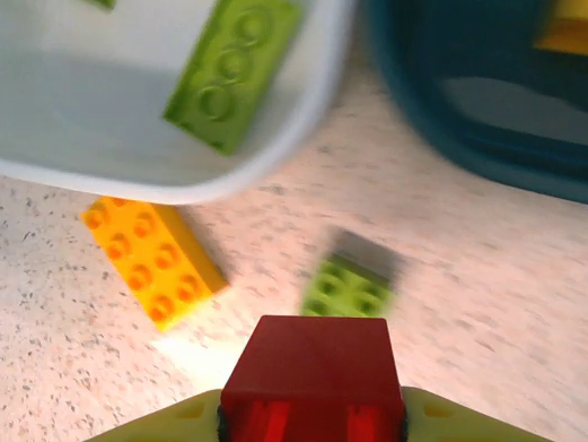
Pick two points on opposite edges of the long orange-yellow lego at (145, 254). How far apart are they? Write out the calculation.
True span ≈ 3.6 cm
Opposite edges: (120, 273), (189, 224)
Span in the image = sqrt((189 - 120)^2 + (273 - 224)^2) = 85 px
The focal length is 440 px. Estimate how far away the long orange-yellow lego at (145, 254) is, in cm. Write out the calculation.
Depth = focal length * true span / span in the image = 440 * 3.6 / 85 = 18.6 cm
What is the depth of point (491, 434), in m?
0.069
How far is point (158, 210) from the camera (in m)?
0.186
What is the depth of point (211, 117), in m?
0.180
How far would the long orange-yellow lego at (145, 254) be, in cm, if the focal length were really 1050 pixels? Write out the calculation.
Depth = focal length * true span / span in the image = 1050 * 3.6 / 85 = 44.5 cm
